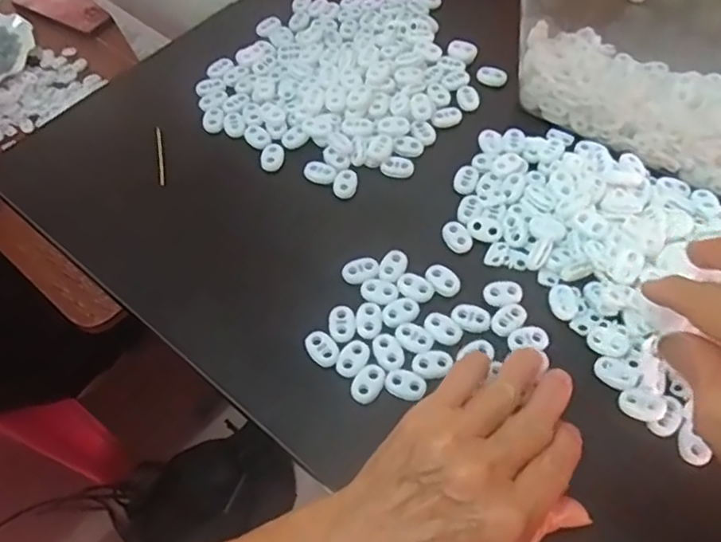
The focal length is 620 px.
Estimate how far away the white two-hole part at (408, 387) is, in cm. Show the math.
Opposite edges: (384, 385), (426, 385)
Real size ≈ 2.3 cm
Size in pixels = 426 - 384 = 42 px
Depth = focal length * real size / size in pixels = 620 * 2.3 / 42 = 34.0 cm
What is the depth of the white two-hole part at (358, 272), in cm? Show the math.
Opposite edges: (343, 279), (378, 262)
Real size ≈ 2.3 cm
Size in pixels = sqrt((378 - 343)^2 + (279 - 262)^2) = 39 px
Depth = focal length * real size / size in pixels = 620 * 2.3 / 39 = 36.6 cm
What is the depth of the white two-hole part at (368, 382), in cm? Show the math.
Opposite edges: (381, 368), (355, 400)
Real size ≈ 2.3 cm
Size in pixels = sqrt((381 - 355)^2 + (400 - 368)^2) = 41 px
Depth = focal length * real size / size in pixels = 620 * 2.3 / 41 = 34.8 cm
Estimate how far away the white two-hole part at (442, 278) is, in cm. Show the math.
Opposite edges: (431, 265), (455, 295)
Real size ≈ 2.3 cm
Size in pixels = sqrt((455 - 431)^2 + (295 - 265)^2) = 38 px
Depth = focal length * real size / size in pixels = 620 * 2.3 / 38 = 37.5 cm
